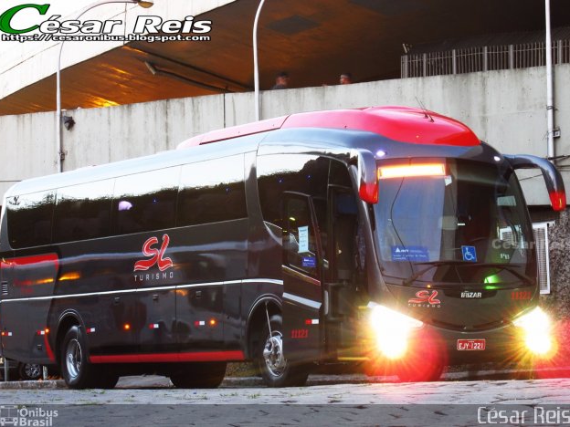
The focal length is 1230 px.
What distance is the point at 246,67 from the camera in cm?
3766

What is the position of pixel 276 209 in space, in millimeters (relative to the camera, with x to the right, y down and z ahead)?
(-111, -53, 15820)

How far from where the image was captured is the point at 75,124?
31.0 metres

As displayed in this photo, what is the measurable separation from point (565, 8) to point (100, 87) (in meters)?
16.4

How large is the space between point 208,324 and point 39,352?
5.36 meters

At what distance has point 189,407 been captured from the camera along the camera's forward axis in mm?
10367

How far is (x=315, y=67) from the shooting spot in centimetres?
3759

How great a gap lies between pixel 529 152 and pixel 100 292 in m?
9.05

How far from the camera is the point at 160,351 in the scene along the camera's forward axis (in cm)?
1820

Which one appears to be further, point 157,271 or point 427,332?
point 157,271

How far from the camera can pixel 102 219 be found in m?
19.7

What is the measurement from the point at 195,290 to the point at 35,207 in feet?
17.5

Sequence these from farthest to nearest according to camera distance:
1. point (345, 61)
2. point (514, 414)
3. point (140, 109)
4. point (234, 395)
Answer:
point (345, 61), point (140, 109), point (234, 395), point (514, 414)

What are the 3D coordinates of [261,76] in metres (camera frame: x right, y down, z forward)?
(-0.73, -4.33, 38.91)

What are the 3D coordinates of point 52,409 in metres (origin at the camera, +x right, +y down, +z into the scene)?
(-2.01, 1.70, 10.69)

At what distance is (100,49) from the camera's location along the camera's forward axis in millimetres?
35934

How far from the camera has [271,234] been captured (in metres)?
15.9

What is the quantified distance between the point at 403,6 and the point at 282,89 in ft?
17.6

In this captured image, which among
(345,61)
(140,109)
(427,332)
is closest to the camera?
(427,332)

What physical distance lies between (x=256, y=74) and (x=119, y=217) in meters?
8.83

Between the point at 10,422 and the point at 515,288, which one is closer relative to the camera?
the point at 10,422

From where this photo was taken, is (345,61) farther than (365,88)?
Yes

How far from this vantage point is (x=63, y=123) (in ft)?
102
